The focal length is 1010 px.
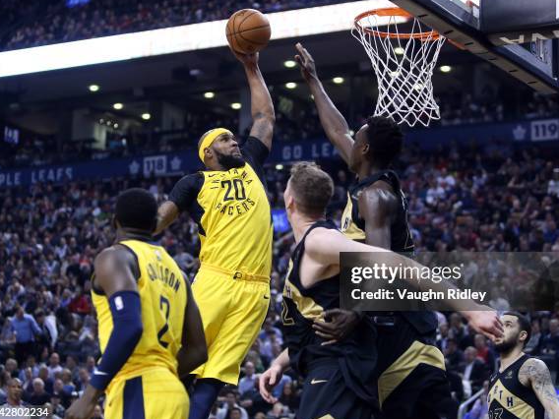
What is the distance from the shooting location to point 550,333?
12856 millimetres

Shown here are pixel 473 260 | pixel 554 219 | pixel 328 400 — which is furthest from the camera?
pixel 554 219

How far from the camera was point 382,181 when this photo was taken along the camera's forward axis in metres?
5.40

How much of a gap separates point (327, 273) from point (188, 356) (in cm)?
80

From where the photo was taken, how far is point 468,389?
12324mm

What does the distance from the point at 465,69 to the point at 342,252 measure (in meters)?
22.6

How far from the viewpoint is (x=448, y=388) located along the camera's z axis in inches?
216

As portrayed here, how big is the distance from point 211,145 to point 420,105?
285 centimetres

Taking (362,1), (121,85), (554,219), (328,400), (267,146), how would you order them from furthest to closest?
(121,85) > (362,1) > (554,219) > (267,146) > (328,400)

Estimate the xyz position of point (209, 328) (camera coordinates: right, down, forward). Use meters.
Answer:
(-0.44, 0.74, 6.33)

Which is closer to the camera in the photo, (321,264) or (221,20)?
(321,264)

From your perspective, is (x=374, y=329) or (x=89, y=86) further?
(x=89, y=86)

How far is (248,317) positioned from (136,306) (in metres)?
2.07

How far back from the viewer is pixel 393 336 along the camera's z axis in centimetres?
542

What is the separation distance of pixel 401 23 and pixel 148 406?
7346 millimetres

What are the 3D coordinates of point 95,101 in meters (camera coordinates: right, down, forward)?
(-5.96, -3.50, 32.85)

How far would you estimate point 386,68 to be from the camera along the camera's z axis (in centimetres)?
927

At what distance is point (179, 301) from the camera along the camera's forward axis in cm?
485

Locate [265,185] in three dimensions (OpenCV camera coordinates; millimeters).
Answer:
(-99, -167, 7016)

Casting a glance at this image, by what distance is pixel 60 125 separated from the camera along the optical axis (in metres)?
33.9

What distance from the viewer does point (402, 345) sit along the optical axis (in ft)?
17.8

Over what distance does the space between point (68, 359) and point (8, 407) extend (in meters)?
3.31
